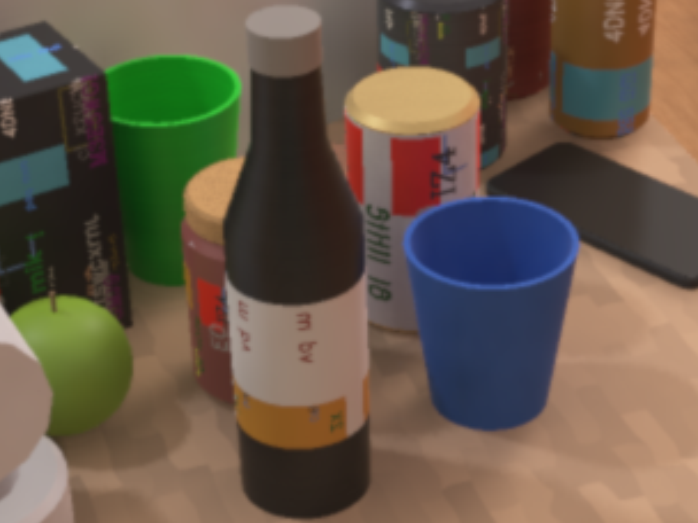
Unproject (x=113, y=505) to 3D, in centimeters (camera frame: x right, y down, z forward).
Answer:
(-10.7, 11.1, 90.9)

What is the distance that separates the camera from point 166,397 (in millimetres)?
978

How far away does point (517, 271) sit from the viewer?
0.968m

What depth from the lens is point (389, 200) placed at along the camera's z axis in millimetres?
974

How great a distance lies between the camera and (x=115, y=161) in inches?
40.24

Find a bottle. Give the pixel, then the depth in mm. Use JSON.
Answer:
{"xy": [297, 287], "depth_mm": 830}

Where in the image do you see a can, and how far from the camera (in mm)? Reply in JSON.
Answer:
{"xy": [407, 170], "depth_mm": 963}

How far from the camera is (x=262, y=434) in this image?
877mm

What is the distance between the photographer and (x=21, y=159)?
94.9cm

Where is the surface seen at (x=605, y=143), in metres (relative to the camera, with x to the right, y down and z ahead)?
(0.151, -0.070, 1.181)

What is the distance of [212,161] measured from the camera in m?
1.023

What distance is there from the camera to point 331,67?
1193 millimetres

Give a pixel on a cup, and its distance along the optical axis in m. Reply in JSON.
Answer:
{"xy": [166, 150], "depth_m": 1.007}

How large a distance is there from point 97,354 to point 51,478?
7.5 cm

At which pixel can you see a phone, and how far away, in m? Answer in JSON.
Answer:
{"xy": [632, 214], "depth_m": 1.096}
